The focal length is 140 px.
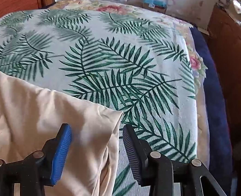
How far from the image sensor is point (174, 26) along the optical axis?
1.030m

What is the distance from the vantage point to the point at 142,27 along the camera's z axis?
321 millimetres

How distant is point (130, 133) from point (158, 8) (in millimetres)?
1833

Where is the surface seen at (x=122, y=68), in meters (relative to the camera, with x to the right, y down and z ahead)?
(0.004, -0.044, 0.218)

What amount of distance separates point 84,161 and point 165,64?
8.01 inches

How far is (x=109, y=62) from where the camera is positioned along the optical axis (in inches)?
8.85

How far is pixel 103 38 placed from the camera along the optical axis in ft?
0.882

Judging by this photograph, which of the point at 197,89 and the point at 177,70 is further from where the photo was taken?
the point at 197,89

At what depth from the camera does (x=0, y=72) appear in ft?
0.534

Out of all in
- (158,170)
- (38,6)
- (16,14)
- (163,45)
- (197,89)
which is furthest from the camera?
(38,6)

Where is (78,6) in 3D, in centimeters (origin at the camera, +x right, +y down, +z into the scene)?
(-34.0, -81.7, 105.4)

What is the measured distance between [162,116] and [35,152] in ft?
0.477

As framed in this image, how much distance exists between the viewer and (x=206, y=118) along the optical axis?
0.531 m

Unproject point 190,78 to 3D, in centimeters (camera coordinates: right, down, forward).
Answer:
(12.2, -3.2, 22.6)

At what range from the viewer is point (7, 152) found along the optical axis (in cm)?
10.6

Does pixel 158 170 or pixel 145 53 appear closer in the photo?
pixel 158 170

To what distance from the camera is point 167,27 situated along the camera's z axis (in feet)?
1.124

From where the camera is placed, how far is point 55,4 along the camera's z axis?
103.2 centimetres

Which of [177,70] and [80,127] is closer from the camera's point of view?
[80,127]

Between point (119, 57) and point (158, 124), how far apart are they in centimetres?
12.8

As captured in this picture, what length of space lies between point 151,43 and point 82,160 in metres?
0.253

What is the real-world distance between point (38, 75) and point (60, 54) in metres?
0.060

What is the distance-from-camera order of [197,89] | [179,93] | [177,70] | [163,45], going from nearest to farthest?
1. [179,93]
2. [177,70]
3. [163,45]
4. [197,89]
